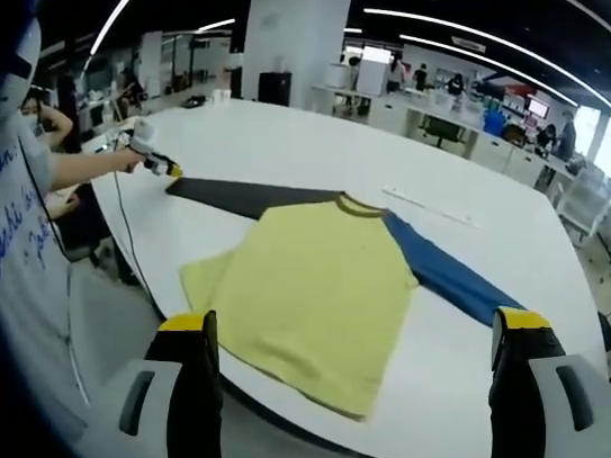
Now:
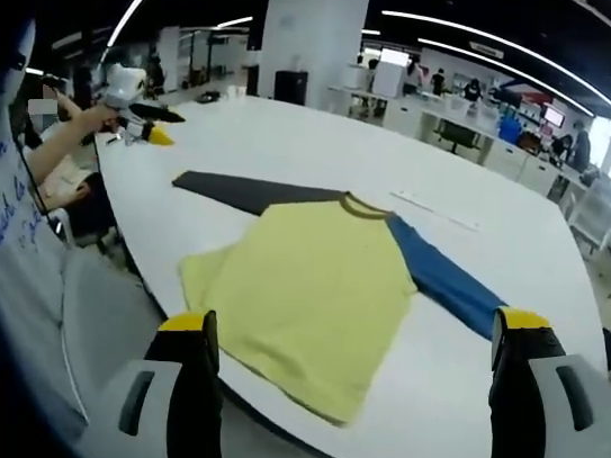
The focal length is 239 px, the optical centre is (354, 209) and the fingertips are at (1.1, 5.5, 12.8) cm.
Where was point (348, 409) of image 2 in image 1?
[364, 404]
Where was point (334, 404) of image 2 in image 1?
[351, 400]
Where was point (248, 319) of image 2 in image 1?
[255, 322]
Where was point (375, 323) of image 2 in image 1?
[380, 318]
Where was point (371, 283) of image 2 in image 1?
[374, 279]
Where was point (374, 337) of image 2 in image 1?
[381, 331]
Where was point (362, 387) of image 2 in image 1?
[376, 380]
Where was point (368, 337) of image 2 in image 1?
[375, 331]
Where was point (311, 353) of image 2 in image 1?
[320, 353]
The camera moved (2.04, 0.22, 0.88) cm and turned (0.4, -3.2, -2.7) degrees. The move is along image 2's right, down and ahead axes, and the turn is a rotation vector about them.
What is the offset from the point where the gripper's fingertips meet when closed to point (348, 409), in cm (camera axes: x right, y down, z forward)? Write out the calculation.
Match in image 1: (364, 404)
Lens distortion: too large to triangulate
Depth by eye ≈ 20.5 cm
Right of the camera ≈ -0.7 cm
Down from the camera ≈ 23.5 cm
Offset = (right, down, depth) − fingertips = (-0.7, 23.5, 20.5) − (1.1, 5.5, 12.8) = (-1.8, 18.0, 7.7) cm
Would closing now pinch that exact spot? no
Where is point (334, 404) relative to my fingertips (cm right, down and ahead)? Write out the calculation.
Match in image 1: (351, 400)
Lens distortion: too large to triangulate
Depth by eye ≈ 20.9 cm
Right of the camera ≈ -2.3 cm
Down from the camera ≈ 22.9 cm
Offset = (right, down, depth) − fingertips = (-2.3, 22.9, 20.9) − (1.1, 5.5, 12.8) = (-3.4, 17.4, 8.1) cm
Would closing now pinch that exact spot? no
